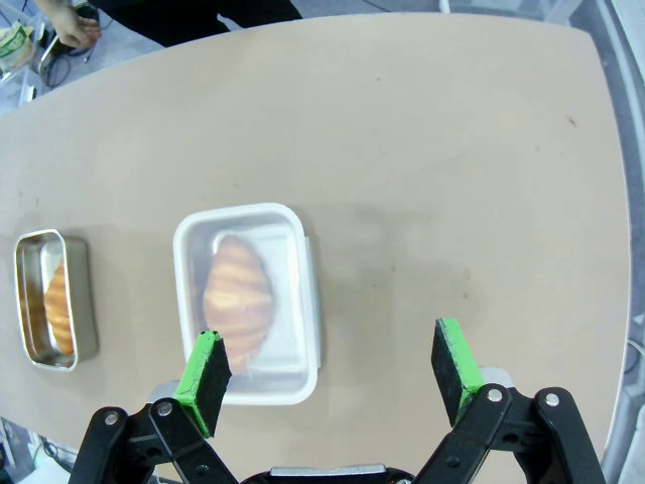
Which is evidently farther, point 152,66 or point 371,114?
point 152,66

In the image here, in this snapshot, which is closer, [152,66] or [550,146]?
[550,146]

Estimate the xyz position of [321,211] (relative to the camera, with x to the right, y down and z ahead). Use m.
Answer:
(-0.001, -0.041, 0.383)

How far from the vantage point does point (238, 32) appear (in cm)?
39.7

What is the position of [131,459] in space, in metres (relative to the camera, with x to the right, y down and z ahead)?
(-0.054, 0.059, 0.082)

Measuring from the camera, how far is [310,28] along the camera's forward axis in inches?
15.17

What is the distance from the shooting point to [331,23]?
1.254 feet

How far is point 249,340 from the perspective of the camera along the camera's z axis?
0.361 metres

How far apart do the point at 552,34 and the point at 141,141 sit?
54.8cm

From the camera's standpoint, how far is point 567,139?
13.59 inches

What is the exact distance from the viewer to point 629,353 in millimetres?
835

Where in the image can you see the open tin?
(51, 298)

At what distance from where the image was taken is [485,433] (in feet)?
0.244

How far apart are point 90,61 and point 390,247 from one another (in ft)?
5.537

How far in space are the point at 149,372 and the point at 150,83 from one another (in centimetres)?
37.8

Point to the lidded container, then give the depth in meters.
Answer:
(250, 300), 0.363 meters

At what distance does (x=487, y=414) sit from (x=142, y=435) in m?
0.092

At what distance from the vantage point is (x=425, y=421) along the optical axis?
36.9cm
